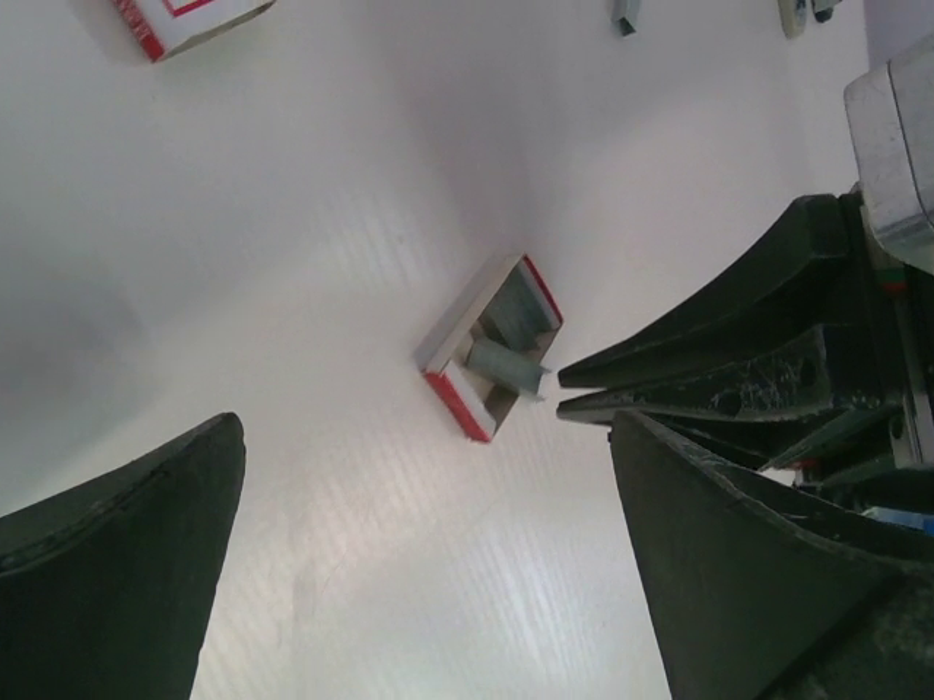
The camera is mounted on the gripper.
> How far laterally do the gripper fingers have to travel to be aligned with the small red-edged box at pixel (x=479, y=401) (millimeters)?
19 millimeters right or so.
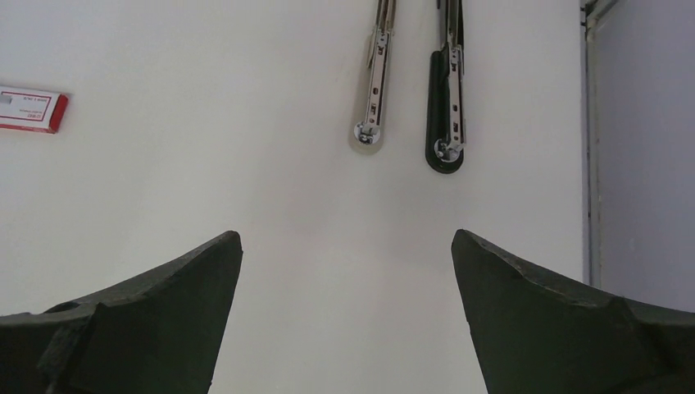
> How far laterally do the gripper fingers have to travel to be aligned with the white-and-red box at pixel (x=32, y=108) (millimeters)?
297 millimeters left or so.
